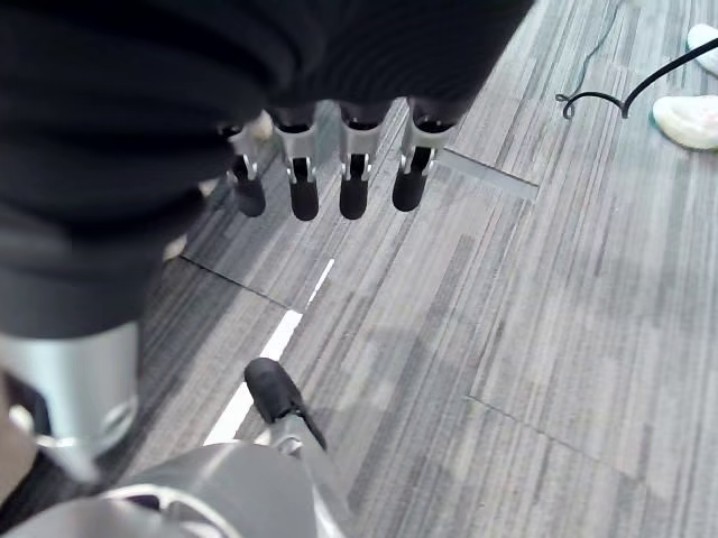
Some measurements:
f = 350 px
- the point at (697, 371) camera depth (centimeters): 58.5
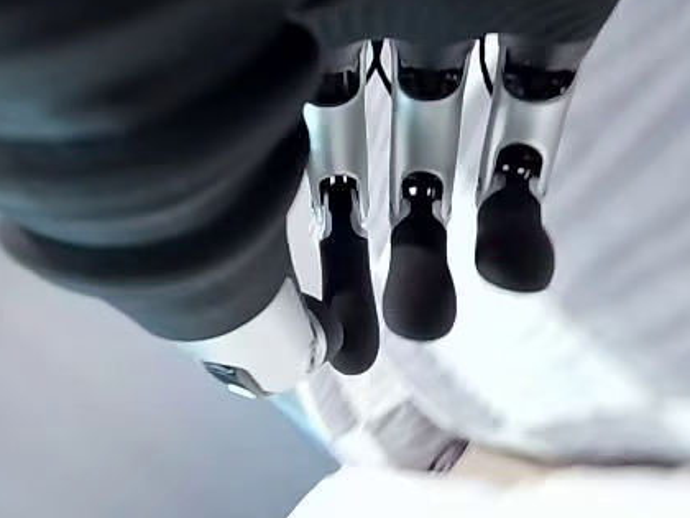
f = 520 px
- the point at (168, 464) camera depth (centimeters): 104.9
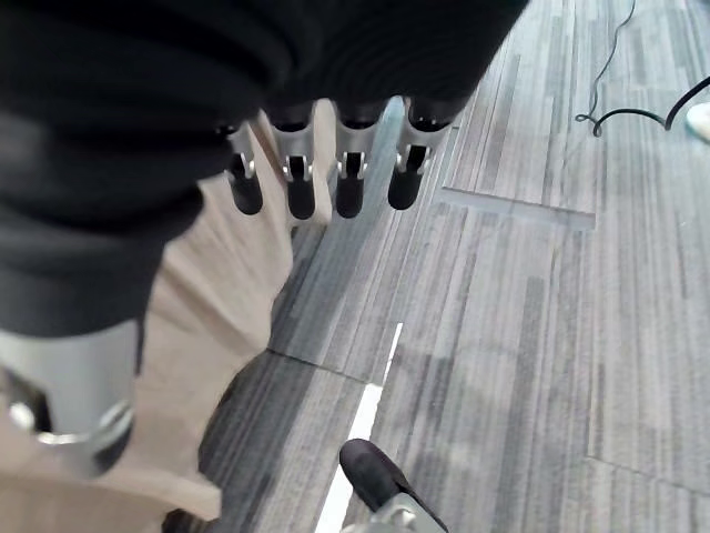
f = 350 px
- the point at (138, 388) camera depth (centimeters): 31.3
